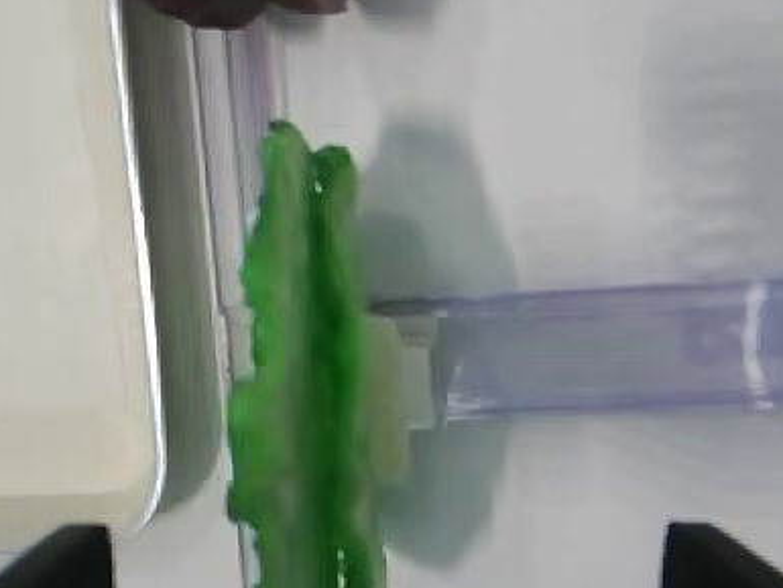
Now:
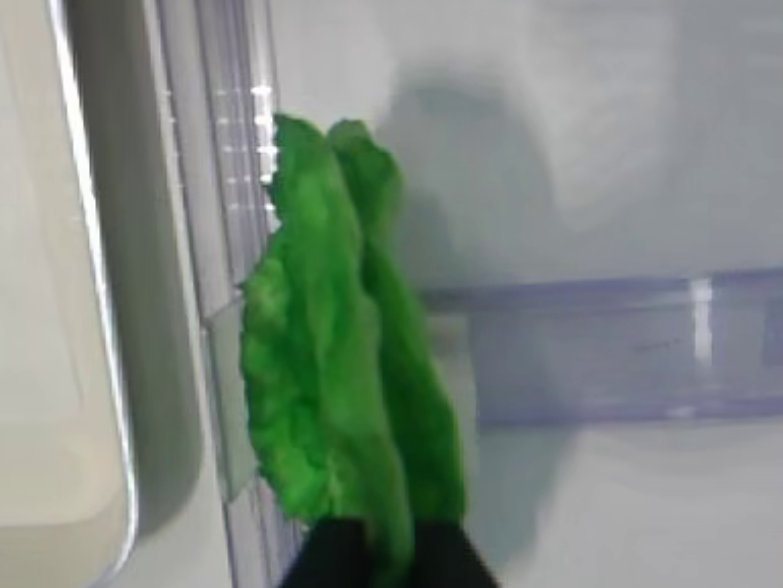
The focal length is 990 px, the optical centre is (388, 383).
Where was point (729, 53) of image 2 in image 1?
[641, 109]
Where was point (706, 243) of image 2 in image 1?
[629, 261]
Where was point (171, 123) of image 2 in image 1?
[204, 159]
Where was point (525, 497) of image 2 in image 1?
[483, 478]
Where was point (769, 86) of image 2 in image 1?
[675, 135]
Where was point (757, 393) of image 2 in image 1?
[676, 390]
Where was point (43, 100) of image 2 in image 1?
[107, 141]
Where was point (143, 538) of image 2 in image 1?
[164, 507]
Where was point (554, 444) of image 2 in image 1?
[507, 431]
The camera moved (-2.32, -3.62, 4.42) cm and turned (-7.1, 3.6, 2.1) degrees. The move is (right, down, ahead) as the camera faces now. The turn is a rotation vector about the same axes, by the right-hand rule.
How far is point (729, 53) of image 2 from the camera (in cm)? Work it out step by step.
Same point in image 1: (641, 109)
Lens distortion: small
Corrected for the turn = (641, 109) rotated by (7.1, -3.6, -2.1) degrees = (572, -32)
Disparity in x = 572 − 729 = -157 px
Pixels from centre = 572 − 388 = 184 px
Depth = (focal length × move right − pixels from centre × move ahead) ÷ disparity = (990 × (-2.32) − 184 × 4.42) ÷ (-157) = (-2296.8 − 813.28) ÷ (-157) = -3110.08 ÷ (-157) = 19.8 cm
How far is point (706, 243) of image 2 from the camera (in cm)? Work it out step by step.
Same point in image 1: (629, 261)
Lens distortion: small
Corrected for the turn = (629, 261) rotated by (7.1, -3.6, -2.1) degrees = (562, 129)
Disparity in x = 562 − 706 = -144 px
Pixels from centre = 562 − 388 = 174 px
Depth = (focal length × move right − pixels from centre × move ahead) ÷ disparity = (990 × (-2.32) − 174 × 4.42) ÷ (-144) = (-2296.8 − 769.08) ÷ (-144) = -3065.88 ÷ (-144) = 21.3 cm
